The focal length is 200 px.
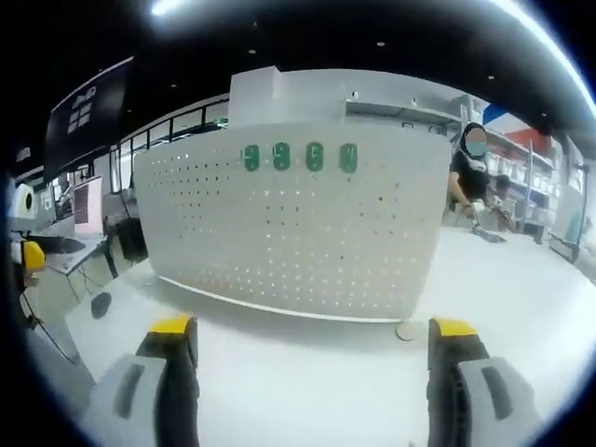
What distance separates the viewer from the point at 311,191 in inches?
11.83

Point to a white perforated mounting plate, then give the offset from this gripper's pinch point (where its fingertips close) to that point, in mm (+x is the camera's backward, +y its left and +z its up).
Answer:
[298, 223], offset (-194, 31, 63)

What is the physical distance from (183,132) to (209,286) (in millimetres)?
4532

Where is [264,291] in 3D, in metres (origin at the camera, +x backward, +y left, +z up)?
(-0.382, 0.094, -0.128)

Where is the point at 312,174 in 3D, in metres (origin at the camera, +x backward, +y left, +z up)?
(-0.291, -0.002, 0.082)

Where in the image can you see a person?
[470,186]

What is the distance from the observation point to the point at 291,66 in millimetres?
2162

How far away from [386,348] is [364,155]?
1.100 ft

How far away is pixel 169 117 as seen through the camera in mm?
3217

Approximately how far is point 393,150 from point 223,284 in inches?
16.68

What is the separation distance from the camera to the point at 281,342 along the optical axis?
0.318 m

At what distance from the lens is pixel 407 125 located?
226.2 centimetres

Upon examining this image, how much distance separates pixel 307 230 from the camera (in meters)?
0.322

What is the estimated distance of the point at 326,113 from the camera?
2.443 meters

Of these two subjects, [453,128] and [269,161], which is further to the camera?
[453,128]

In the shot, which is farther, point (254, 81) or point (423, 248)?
point (254, 81)

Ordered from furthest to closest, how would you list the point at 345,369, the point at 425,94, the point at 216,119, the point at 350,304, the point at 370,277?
the point at 216,119 → the point at 425,94 → the point at 350,304 → the point at 370,277 → the point at 345,369

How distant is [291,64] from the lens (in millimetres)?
2113

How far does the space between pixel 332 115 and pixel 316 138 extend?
8.630ft
